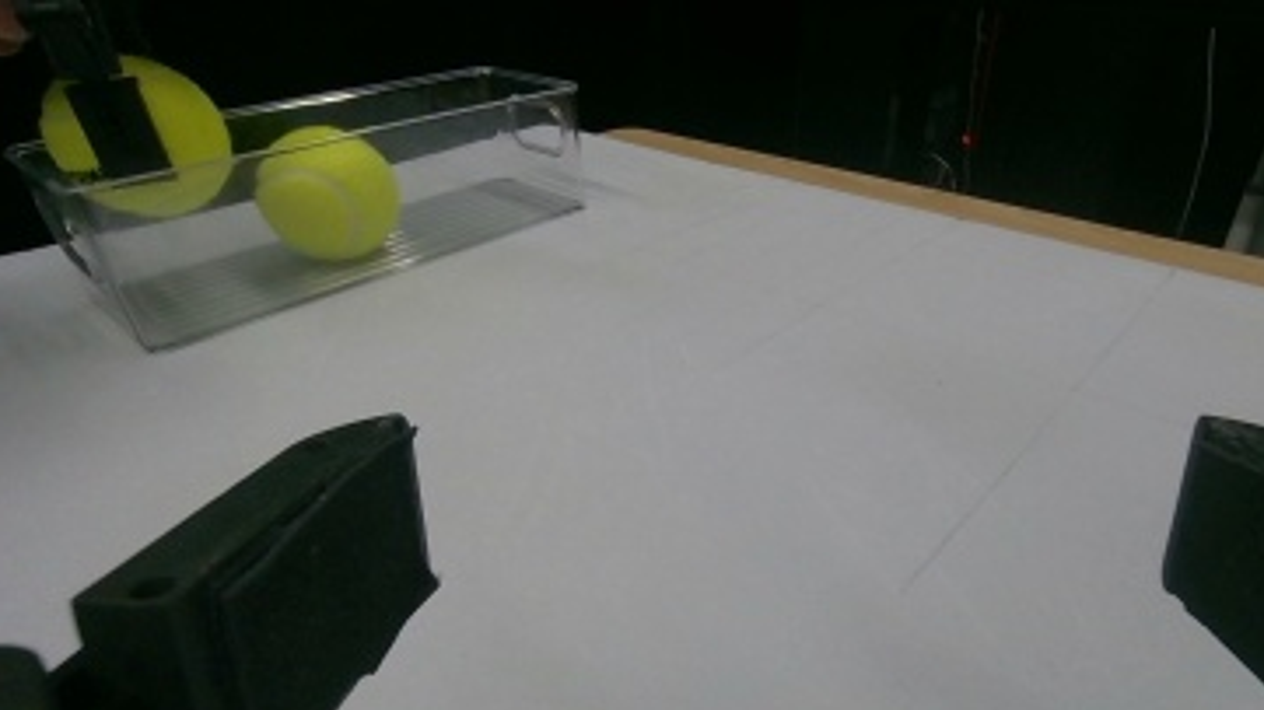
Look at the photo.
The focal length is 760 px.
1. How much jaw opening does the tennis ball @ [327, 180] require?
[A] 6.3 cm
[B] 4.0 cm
A
